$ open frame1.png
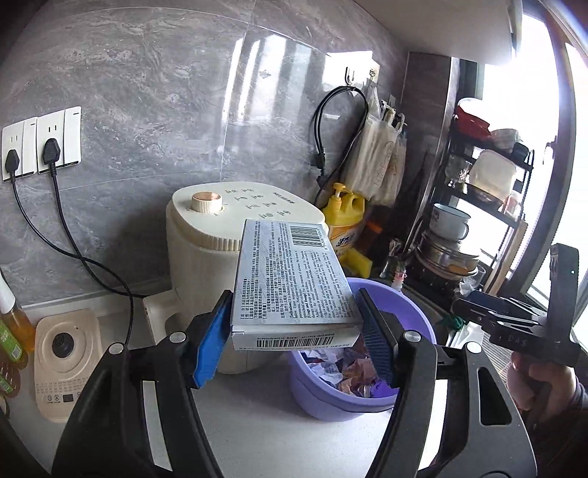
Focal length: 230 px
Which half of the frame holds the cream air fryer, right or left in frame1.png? left
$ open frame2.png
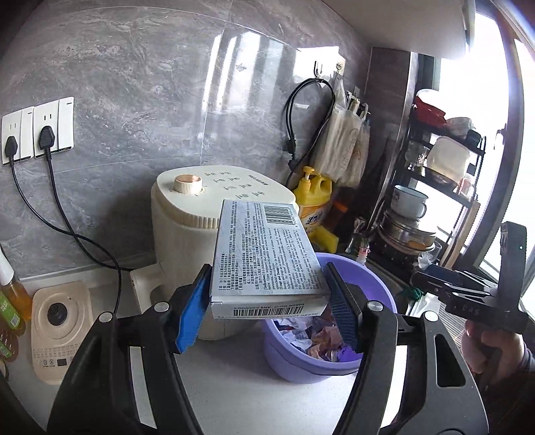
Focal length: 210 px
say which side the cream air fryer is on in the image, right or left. left
